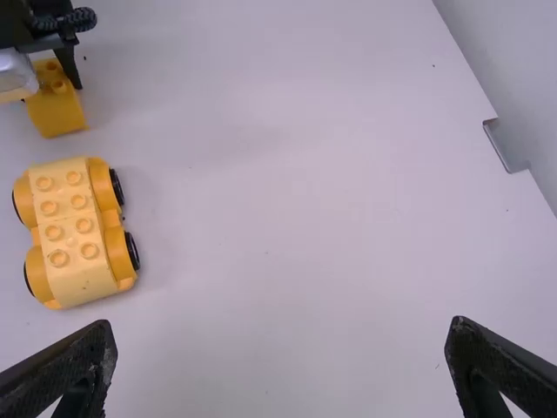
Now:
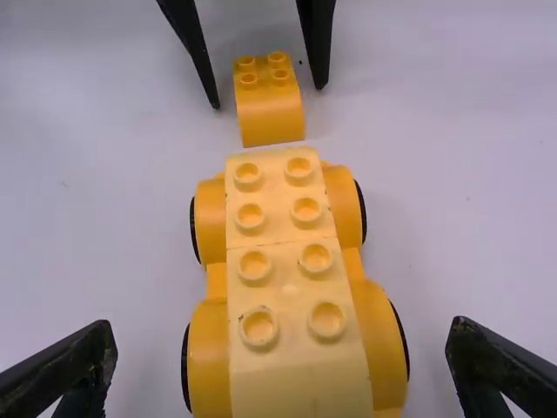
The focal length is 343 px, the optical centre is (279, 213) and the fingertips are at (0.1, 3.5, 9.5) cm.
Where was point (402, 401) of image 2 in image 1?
[132, 274]
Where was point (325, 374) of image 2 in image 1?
[90, 271]
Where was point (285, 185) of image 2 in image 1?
[65, 186]
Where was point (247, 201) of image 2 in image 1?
[44, 199]
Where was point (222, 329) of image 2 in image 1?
[42, 261]
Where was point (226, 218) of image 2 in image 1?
[34, 208]
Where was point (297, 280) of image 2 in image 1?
[75, 235]
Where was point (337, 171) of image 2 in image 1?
[100, 167]
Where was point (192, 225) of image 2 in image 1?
[15, 206]
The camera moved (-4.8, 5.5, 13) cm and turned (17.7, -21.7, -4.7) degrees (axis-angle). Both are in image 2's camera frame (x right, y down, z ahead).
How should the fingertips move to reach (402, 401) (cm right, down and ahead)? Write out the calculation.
Match in image 1: (132, 274)
Lens distortion: small
Corrected for the turn = (132, 274) rotated by (-17.7, 21.7, 4.7) degrees = (255, 376)
Shift in x = 255 − 402 = -147 px
Pixels from centre = 255 − 279 = -24 px
Depth = (focal length × move right − pixels from centre × move ahead) / shift = (343 × (-4.8) − (-24) × 13) / (-147) = (-1646.4 − (-312)) / (-147) = -1334.4 / (-147) = 9.1 cm
Right of the camera = (x − centre x) × depth / focal length = (402 − 279) × 9.1 / 343 = 3.3 cm
Down from the camera = (y − centre y) × depth / focal length = (401 − 213) × 9.1 / 343 = 5.0 cm
Offset = (right, down, depth) − fingertips = (3.3, 5.0, 9.1) − (0.1, 3.5, 9.5) = (3.2, 1.5, -0.4) cm
Between the fingers? maybe
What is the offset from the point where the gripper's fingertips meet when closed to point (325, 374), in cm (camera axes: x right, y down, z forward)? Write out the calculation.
Match in image 1: (90, 271)
Lens distortion: small
Corrected for the turn = (90, 271) rotated by (-17.7, 21.7, 4.7) degrees = (219, 365)
Shift in x = 219 − 325 = -106 px
Pixels from centre = 219 − 279 = -60 px
Depth = (focal length × move right − pixels from centre × move ahead) / shift = (343 × (-4.8) − (-60) × 13) / (-106) = (-1646.4 − (-780)) / (-106) = -866.4 / (-106) = 8.2 cm
Right of the camera = (x − centre x) × depth / focal length = (325 − 279) × 8.2 / 343 = 1.1 cm
Down from the camera = (y − centre y) × depth / focal length = (374 − 213) × 8.2 / 343 = 3.8 cm
Offset = (right, down, depth) − fingertips = (1.1, 3.8, 8.2) − (0.1, 3.5, 9.5) = (1.0, 0.3, -1.3) cm
Between the fingers? yes
